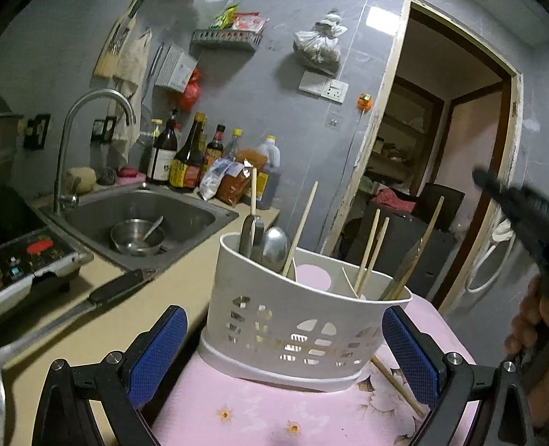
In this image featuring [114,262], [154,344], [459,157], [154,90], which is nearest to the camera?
[154,344]

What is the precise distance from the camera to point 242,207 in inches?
29.76

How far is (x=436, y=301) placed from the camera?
965 mm

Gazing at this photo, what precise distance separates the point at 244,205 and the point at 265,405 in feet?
2.21

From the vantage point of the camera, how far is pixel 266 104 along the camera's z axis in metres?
0.80

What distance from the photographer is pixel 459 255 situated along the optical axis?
35.67 inches

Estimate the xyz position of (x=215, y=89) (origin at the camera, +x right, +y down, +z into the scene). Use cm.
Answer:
(-24.0, -54.6, 81.7)

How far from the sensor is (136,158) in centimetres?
70.5

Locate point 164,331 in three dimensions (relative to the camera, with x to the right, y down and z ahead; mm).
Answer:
(-48, 45, 84)

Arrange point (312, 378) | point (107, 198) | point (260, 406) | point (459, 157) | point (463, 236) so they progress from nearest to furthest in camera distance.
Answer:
point (260, 406), point (312, 378), point (107, 198), point (463, 236), point (459, 157)

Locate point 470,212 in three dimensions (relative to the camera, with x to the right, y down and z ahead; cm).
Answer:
(118.2, -9.2, 104.5)

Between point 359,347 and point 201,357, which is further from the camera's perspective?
point 201,357

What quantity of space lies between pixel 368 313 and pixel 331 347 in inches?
1.78

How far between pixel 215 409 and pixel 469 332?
120.5 cm

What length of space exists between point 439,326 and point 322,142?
69.9 cm

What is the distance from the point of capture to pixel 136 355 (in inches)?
2.51

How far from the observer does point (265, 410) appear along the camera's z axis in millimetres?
163

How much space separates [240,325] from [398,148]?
226.1cm

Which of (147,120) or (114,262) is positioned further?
(147,120)

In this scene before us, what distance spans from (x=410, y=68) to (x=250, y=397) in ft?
8.30

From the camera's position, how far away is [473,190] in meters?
1.07

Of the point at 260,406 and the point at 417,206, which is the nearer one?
the point at 260,406

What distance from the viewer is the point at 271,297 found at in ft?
0.55
